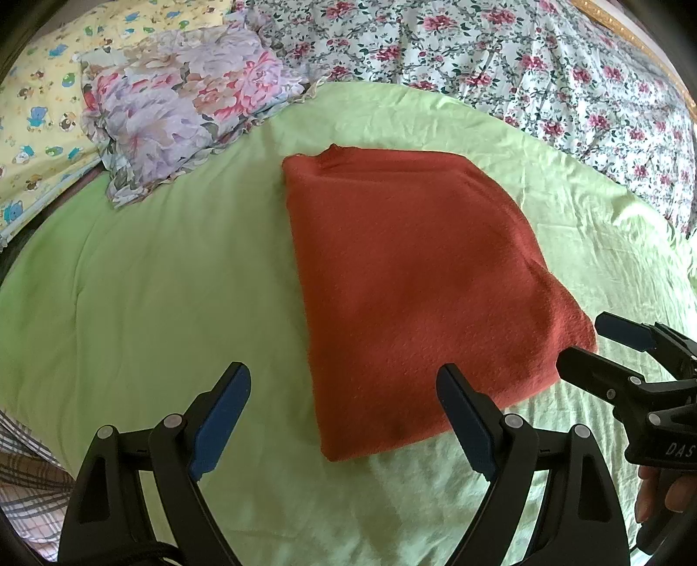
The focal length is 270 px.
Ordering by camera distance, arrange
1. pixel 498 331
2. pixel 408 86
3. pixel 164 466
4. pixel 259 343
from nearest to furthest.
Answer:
pixel 164 466, pixel 498 331, pixel 259 343, pixel 408 86

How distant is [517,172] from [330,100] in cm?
32.8

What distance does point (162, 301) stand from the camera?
0.199 meters

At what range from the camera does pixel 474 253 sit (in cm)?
18.8

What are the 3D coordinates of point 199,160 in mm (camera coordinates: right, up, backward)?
(-215, 195, -324)

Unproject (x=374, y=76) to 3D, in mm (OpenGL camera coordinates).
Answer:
(59, 412, -392)

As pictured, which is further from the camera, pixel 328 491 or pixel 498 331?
pixel 498 331

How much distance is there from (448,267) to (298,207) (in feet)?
0.415

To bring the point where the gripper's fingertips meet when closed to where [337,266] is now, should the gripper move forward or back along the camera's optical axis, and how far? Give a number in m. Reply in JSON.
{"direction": "forward", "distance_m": 0.044}

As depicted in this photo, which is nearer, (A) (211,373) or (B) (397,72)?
(A) (211,373)

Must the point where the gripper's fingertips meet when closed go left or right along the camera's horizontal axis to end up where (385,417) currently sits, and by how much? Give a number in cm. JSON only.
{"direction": "right", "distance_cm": 2.3}

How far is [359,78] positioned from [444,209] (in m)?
0.388

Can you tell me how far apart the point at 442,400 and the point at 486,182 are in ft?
0.809

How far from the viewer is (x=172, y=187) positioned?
293 millimetres

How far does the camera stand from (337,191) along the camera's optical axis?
0.220 meters

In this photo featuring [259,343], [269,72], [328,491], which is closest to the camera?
[328,491]

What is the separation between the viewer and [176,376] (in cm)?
16.6

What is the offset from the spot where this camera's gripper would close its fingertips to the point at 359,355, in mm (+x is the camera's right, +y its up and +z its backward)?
(9, -1, -17)

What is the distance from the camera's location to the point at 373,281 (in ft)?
0.561

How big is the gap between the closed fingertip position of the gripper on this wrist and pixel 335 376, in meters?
0.018

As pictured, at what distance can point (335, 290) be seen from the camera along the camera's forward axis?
6.53 inches

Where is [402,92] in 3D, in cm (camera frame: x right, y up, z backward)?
(10.5, 35.6, -37.6)

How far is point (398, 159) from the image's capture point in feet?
0.889

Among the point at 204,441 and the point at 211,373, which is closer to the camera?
the point at 204,441

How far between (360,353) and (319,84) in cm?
49.4

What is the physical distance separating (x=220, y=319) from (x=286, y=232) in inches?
4.00

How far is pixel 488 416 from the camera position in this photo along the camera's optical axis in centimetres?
7.2
